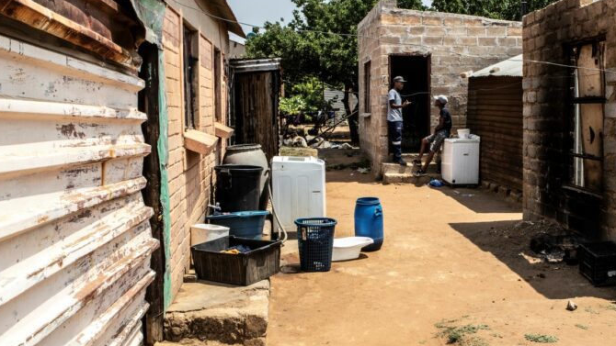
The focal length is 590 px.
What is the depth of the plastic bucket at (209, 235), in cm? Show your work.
Edges: (190, 238), (229, 228)
True span ≈ 39.5 cm
Apparent span = √((229 - 190)² + (238 - 228)²) = 40 px
Distance from the camera = focal length × true span / apparent span = 590 × 39.5 / 40 = 582.6 cm
